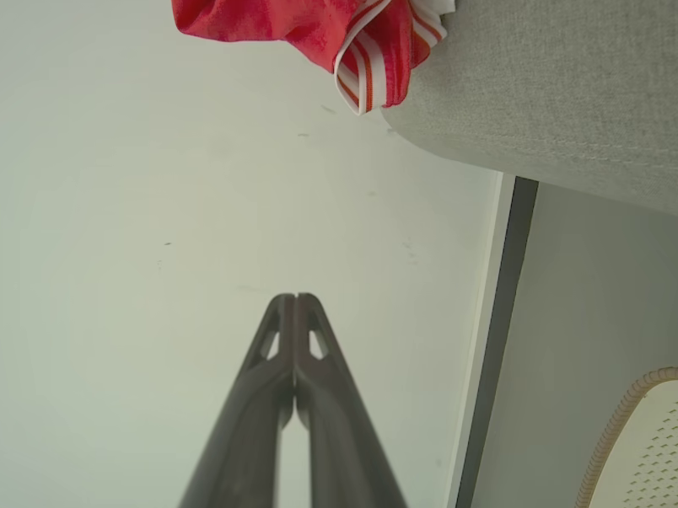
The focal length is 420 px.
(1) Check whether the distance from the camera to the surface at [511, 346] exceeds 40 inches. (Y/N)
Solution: N
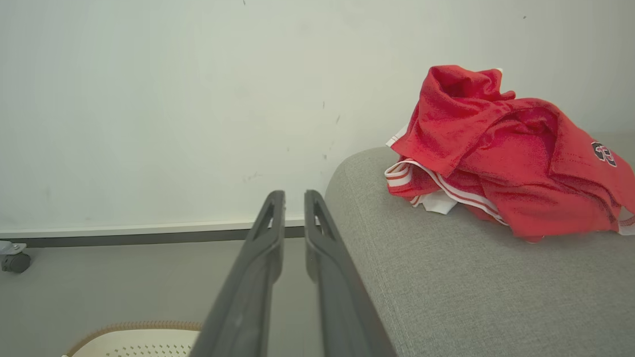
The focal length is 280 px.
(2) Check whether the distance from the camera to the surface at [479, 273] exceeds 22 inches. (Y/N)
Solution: N
